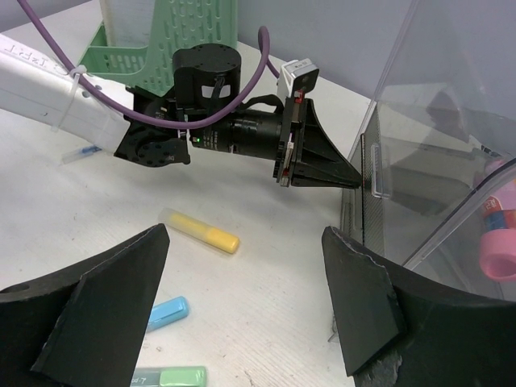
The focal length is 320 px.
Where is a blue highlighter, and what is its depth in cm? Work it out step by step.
Location: (171, 310)
Edge pixels: (161, 303), (169, 323)
Size in pixels = √((169 − 161)² + (323 − 303)²) = 22 px
True size ≈ 2.4 cm
Distance = focal length × true size ÷ size in pixels = 320 × 2.4 ÷ 22 = 34.9 cm
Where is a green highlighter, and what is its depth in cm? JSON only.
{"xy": [185, 374], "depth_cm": 32.6}
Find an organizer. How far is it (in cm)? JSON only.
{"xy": [183, 23], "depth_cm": 43.7}
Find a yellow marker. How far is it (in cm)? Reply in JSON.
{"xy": [224, 241], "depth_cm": 40.8}
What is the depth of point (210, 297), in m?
0.380
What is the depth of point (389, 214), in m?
0.269
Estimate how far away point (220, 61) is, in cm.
31.3
